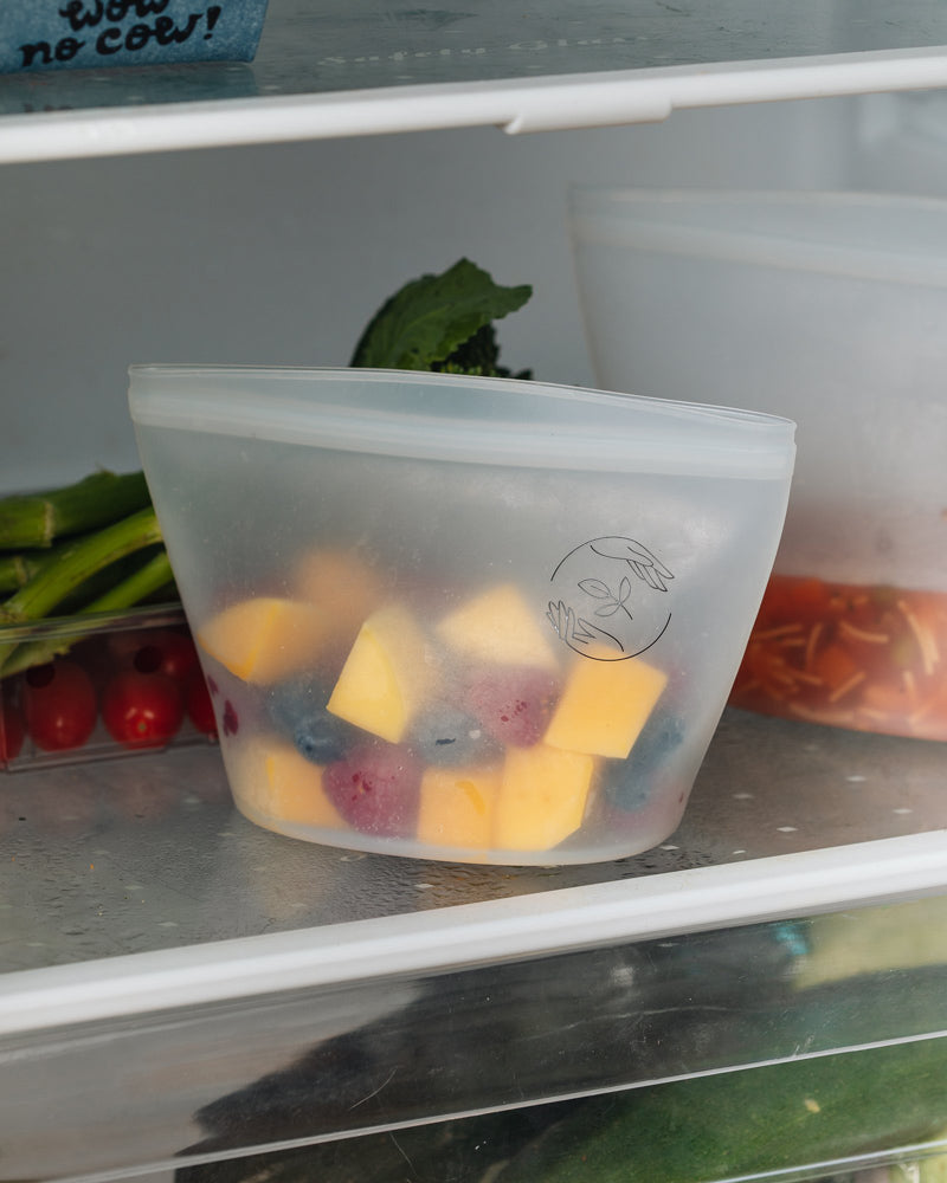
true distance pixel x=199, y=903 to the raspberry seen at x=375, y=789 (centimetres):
5.2
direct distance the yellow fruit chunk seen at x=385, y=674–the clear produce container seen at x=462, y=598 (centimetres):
2.7
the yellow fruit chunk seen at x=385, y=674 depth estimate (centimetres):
48.2
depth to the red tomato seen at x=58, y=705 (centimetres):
55.4
